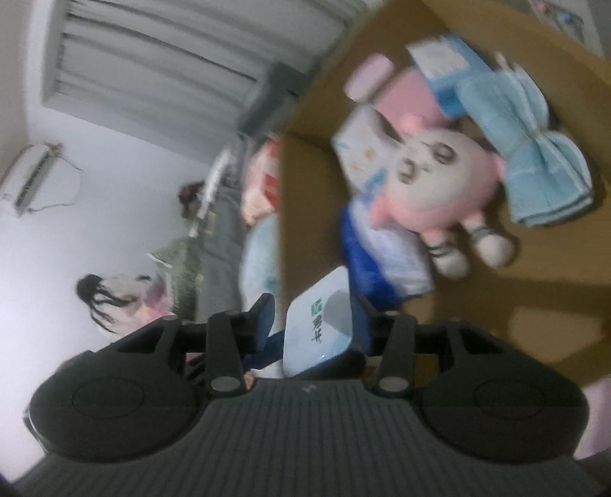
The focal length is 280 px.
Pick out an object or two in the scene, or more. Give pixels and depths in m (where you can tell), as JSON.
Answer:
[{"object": "pack", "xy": [319, 325]}, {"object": "light blue folded cloth", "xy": [535, 153], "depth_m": 0.152}, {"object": "box", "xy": [306, 214], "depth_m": 0.322}]

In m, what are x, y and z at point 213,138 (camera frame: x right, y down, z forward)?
(-1.002, -0.948, 2.706)

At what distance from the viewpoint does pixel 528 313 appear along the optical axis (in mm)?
157

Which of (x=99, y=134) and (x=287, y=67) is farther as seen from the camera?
(x=99, y=134)

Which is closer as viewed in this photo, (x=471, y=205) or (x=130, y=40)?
(x=471, y=205)

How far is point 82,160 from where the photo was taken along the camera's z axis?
7.721 ft

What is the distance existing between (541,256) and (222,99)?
2.717 m

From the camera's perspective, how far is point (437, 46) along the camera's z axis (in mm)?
263

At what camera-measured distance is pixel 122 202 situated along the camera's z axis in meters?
2.580

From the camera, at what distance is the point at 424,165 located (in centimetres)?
20.2

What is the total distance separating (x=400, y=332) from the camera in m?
0.079

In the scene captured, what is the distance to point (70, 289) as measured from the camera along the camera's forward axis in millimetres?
1867

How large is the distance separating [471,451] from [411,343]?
39 mm

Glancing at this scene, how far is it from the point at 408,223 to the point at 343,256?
0.100 metres

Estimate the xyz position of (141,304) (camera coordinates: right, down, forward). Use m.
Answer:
(-0.918, 0.397, 1.304)

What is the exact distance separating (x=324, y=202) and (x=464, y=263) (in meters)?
0.190

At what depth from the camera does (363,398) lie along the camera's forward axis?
0.051m

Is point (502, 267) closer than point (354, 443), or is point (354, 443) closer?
point (354, 443)
